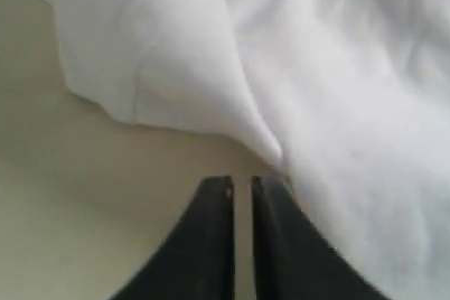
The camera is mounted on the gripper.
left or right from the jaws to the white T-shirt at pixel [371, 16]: Right.
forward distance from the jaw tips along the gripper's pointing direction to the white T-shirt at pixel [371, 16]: 9.7cm.
